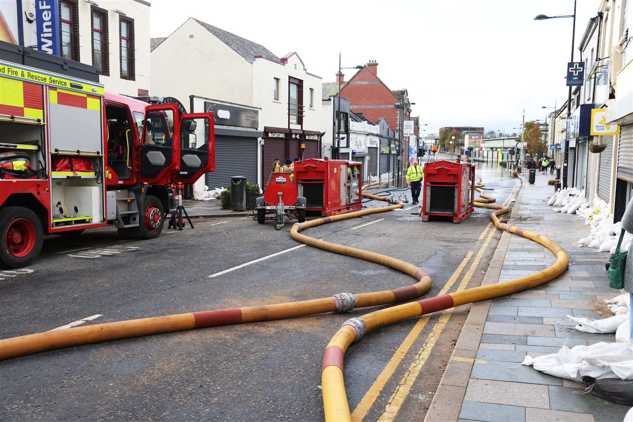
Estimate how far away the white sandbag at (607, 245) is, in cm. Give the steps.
Edge pixels: (600, 244), (615, 247)
True size: about 30.5 cm
Size in the image = sqrt((615 - 600)^2 + (247 - 244)^2) = 15 px
Focal length: about 550 px
Distance = focal length * true size / size in the image = 550 * 30.5 / 15 = 1118.3 cm
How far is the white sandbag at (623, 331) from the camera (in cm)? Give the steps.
Edge pixels: (626, 319), (628, 342)
True size: about 21.4 cm
Size in the image = sqrt((628 - 626)^2 + (342 - 319)^2) = 23 px
Distance = focal length * true size / size in the image = 550 * 21.4 / 23 = 511.7 cm
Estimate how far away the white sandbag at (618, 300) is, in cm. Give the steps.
Edge pixels: (604, 300), (628, 300)
True size: about 29.2 cm
Size in the image = 628 - 604 = 24 px
Distance = focal length * true size / size in the image = 550 * 29.2 / 24 = 669.2 cm
